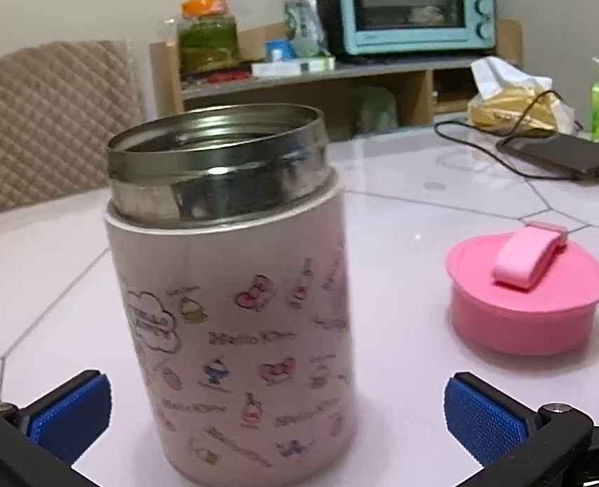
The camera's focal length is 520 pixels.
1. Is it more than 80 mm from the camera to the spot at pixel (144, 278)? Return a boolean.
true
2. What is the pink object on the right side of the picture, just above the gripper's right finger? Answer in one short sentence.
It is a round pink lid with a strap on top.
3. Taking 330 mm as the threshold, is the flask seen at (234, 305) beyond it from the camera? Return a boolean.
false
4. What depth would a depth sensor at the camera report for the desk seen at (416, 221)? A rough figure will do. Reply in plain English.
Along the camera's viewing axis, the desk seen at (416, 221) is 424 mm out.
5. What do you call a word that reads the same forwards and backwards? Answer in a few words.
A palindrome
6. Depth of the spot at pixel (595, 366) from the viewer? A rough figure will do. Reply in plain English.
From the lens, the spot at pixel (595, 366) is about 234 mm away.
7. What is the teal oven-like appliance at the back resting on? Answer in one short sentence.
It is resting on top of a wooden shelf unit.
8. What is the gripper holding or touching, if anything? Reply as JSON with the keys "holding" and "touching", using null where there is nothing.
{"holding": null, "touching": null}
